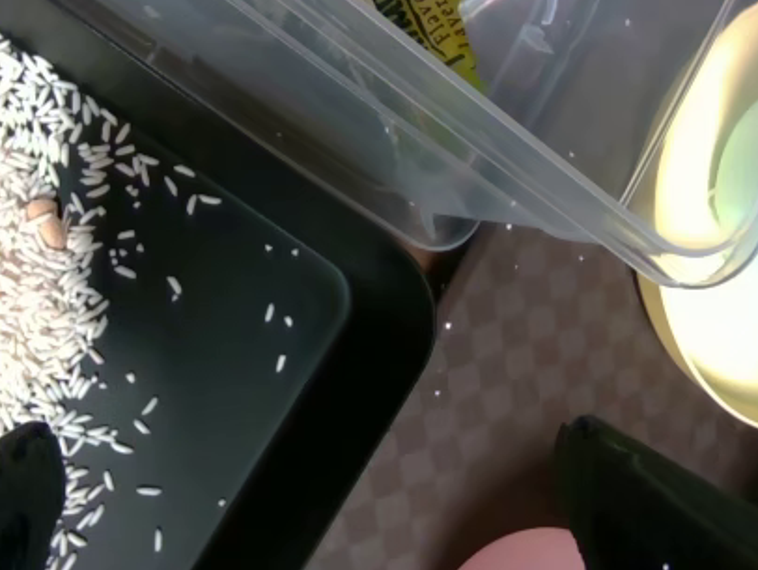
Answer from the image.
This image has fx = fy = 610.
Moving forward 10 cm along where it's aimed, does the hand stay short of the black tray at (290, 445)?
Answer: nope
